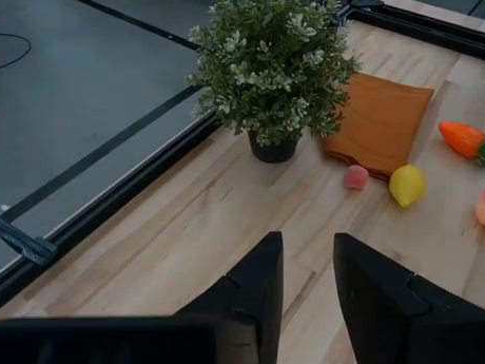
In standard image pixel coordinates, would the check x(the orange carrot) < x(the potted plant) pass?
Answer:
No.
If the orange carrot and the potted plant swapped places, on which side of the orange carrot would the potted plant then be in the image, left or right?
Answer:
Right.
